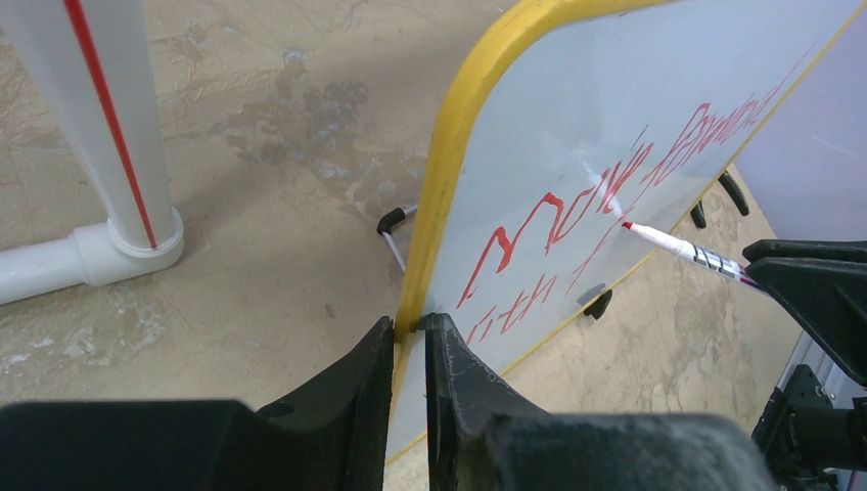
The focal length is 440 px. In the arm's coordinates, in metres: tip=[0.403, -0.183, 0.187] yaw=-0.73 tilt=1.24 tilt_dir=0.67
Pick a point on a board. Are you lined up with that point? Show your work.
Board: pixel (606, 104)
Going straight down, the gripper lands at: (416, 321)
Error right in the image ≈ 0.028 m
Error up in the image ≈ 0.052 m
Image right, in the arm's axes = (cos(yaw), sin(yaw)) = (cos(-0.73), sin(-0.73)) = (0.745, -0.667)
Image up, in the arm's axes = (-sin(yaw), cos(yaw)) = (0.667, 0.745)
Move = error right × image right + error up × image up = 0.028 × (0.745, -0.667) + 0.052 × (0.667, 0.745) = (0.056, 0.020) m
New position = tip + move = (0.403, -0.183) + (0.056, 0.020) = (0.459, -0.163) m
Length of the move = √(0.056² + 0.020²) = 0.059 m
Lined up (within 0.02 m)? 0.059 ≥ 0.02, so no
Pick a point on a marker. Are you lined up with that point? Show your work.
Marker: pixel (735, 270)
Going straight down, the gripper lands at: (416, 321)
Error right in the image ≈ 0.196 m
Error up in the image ≈ 0.046 m
Image right, in the arm's axes = (cos(yaw), sin(yaw)) = (cos(-0.73), sin(-0.73)) = (0.745, -0.667)
Image up, in the arm's axes = (-sin(yaw), cos(yaw)) = (0.667, 0.745)
Move = error right × image right + error up × image up = 0.196 × (0.745, -0.667) + 0.046 × (0.667, 0.745) = (0.177, -0.096) m
New position = tip + move = (0.403, -0.183) + (0.177, -0.096) = (0.580, -0.279) m
Length of the move = √(0.177² + (-0.096)²) = 0.201 m
Lined up (within 0.02 m)? 0.201 ≥ 0.02, so no
